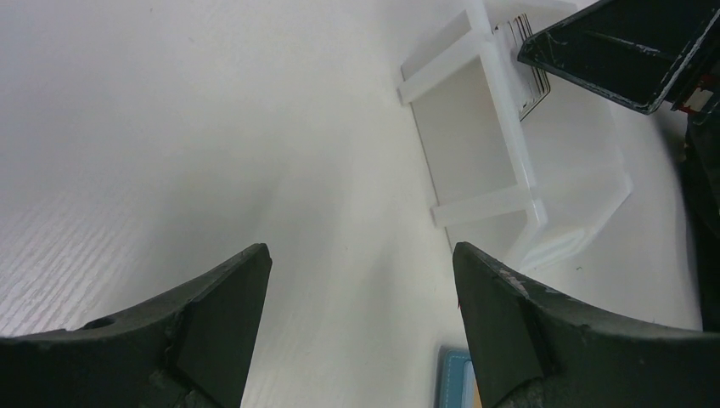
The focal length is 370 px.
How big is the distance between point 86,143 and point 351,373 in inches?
6.82

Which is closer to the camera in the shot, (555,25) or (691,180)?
(555,25)

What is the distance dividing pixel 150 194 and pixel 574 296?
0.337 meters

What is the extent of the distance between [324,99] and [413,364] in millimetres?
173

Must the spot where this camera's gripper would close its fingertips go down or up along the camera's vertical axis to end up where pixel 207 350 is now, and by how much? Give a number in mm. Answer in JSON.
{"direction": "down", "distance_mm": 17}

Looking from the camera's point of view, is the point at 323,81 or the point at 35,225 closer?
the point at 35,225

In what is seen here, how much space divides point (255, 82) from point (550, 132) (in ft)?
0.722

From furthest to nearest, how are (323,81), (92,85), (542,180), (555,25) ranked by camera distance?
1. (542,180)
2. (323,81)
3. (555,25)
4. (92,85)

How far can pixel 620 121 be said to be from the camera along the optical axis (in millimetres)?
442

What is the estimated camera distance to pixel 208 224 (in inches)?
7.12

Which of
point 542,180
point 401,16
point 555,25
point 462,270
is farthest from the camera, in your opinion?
point 542,180

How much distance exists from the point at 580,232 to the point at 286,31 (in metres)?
0.248

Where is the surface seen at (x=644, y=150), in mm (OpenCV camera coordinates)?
(354, -69, 461)

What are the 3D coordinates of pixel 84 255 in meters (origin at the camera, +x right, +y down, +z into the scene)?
(-0.119, 0.021, 0.153)

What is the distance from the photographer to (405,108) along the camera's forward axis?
0.865ft

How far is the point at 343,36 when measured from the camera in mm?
248

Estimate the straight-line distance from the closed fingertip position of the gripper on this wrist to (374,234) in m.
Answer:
0.081

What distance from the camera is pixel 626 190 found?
253 millimetres

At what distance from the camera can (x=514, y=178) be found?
0.200 metres

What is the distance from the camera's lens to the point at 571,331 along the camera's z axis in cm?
6.5

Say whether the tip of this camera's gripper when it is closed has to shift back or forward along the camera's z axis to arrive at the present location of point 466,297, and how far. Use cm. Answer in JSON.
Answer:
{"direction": "back", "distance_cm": 1.9}

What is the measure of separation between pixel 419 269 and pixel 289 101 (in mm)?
133

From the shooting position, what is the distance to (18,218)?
0.145 meters

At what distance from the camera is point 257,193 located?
19.7 centimetres

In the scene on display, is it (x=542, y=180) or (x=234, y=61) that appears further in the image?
(x=542, y=180)

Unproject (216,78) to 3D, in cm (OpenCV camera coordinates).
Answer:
(-8.1, -6.8, 19.7)

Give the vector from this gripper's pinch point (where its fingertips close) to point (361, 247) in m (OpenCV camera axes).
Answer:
(-0.001, 0.007, 0.073)
